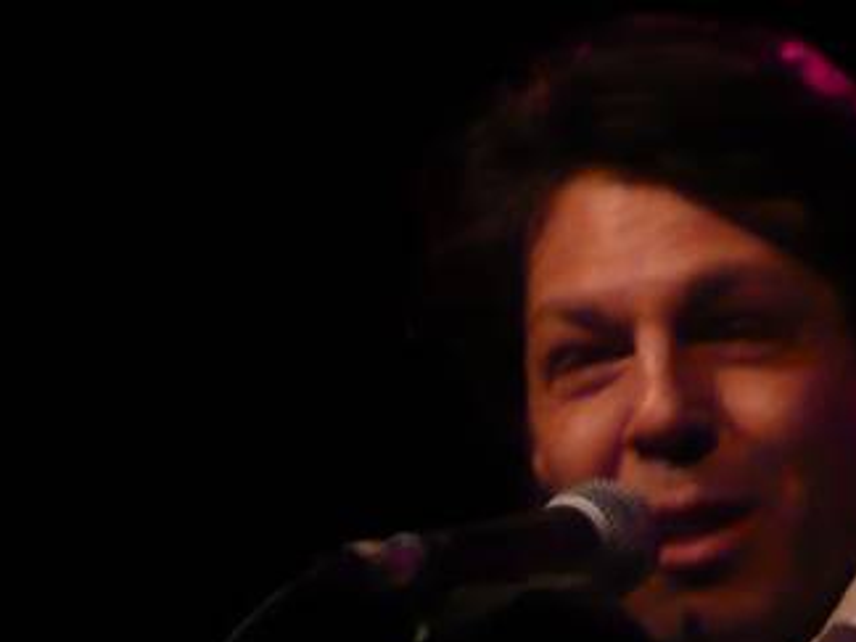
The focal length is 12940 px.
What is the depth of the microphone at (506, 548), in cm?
554.5
